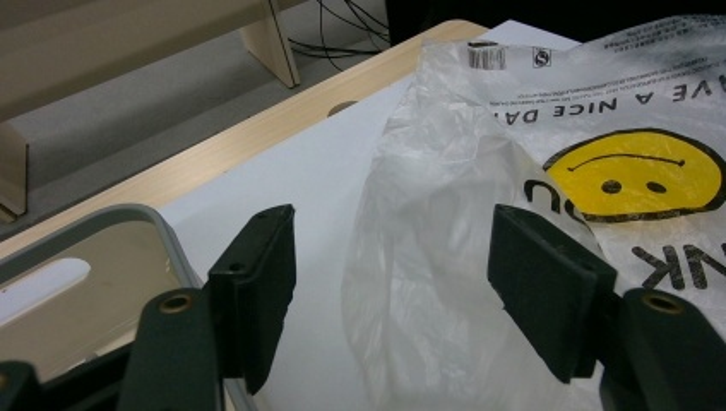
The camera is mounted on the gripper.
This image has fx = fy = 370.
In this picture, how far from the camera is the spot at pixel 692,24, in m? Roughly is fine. Approx. 0.31 metres.
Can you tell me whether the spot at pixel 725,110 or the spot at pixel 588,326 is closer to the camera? The spot at pixel 588,326.
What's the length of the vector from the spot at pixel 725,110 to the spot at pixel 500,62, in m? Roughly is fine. Approx. 0.18 metres.
